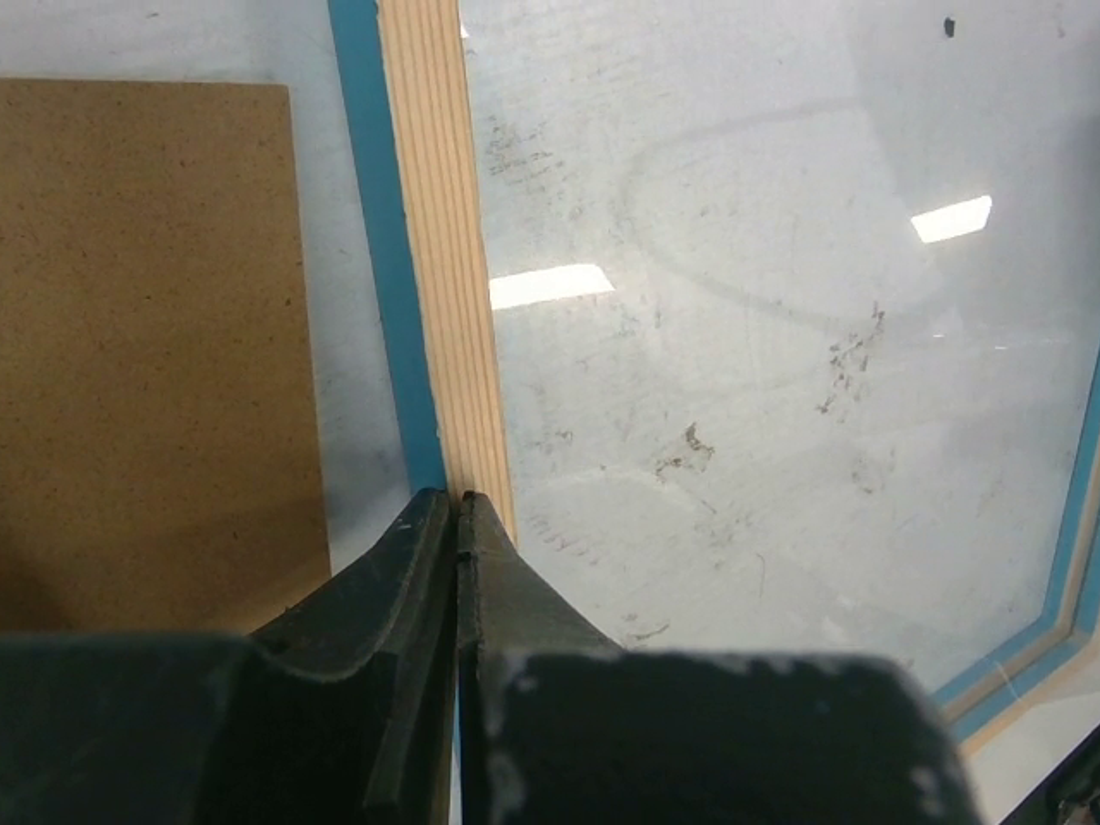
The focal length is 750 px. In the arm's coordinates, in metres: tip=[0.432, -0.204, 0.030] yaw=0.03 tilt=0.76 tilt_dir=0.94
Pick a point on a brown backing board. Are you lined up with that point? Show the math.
Brown backing board: pixel (50, 344)
Spot straight below the gripper: (421, 479)
Error right in the picture ~ -0.066 m
Error up in the picture ~ 0.037 m
Picture right, in the arm's axes = (cos(yaw), sin(yaw)) = (cos(0.03), sin(0.03)) = (1.000, 0.030)
Picture up, in the arm's axes = (-sin(yaw), cos(yaw)) = (-0.030, 1.000)
Move = error right * picture right + error up * picture up = -0.066 * (1.000, 0.030) + 0.037 * (-0.030, 1.000) = (-0.067, 0.035) m
Target = tip + move = (0.432, -0.204) + (-0.067, 0.035) = (0.365, -0.169) m
Distance to move = sqrt((-0.067)**2 + 0.035**2) = 0.076 m
Lined up (within 0.02 m)? 0.076 >= 0.02, so no
